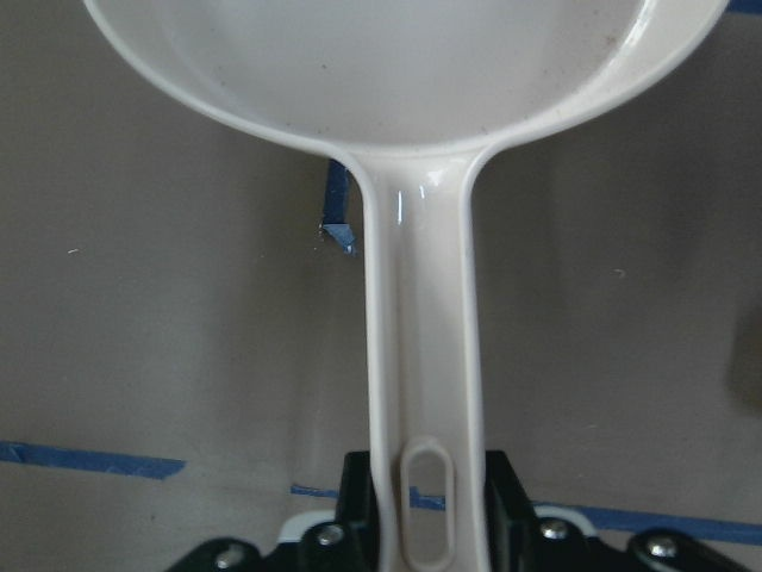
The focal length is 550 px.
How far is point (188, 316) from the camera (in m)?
0.261
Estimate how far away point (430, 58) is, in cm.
21.7
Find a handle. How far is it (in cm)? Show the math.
Position in the image: (424, 381)
Edges: (368, 366), (479, 363)
Size in the image = sqrt((479 - 368)^2 + (366 - 363)^2) = 111 px
Actual size ≈ 3.0 cm
Distance from the camera = focal length * actual size / size in the image = 550 * 3.0 / 111 = 14.9 cm
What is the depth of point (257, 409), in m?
0.263
